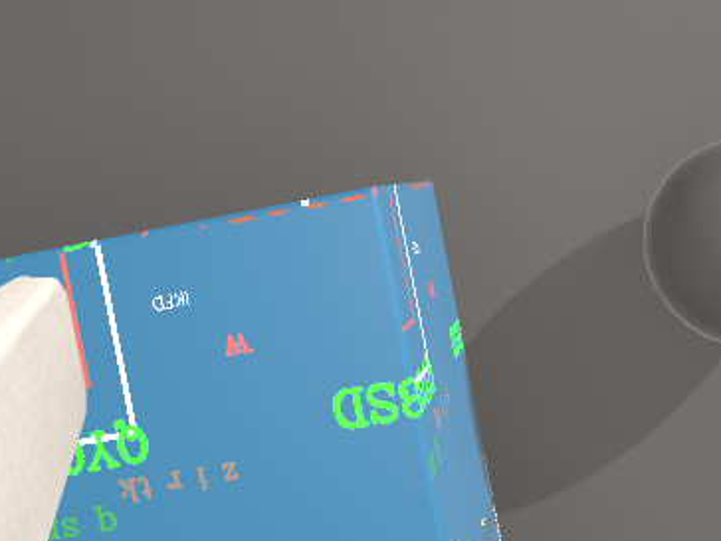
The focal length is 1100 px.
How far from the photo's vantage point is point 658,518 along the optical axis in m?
0.23

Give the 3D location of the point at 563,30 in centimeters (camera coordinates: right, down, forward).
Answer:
(4.2, -5.0, 22.6)

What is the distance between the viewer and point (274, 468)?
0.573 ft

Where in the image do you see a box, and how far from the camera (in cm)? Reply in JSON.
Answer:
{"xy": [244, 436], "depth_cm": 17.5}

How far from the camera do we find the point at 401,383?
0.17m

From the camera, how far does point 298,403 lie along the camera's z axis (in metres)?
0.17

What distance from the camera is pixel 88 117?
247mm

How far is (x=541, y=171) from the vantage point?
0.752 ft

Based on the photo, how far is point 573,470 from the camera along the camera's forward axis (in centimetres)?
23.4

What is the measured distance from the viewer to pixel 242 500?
0.18 metres
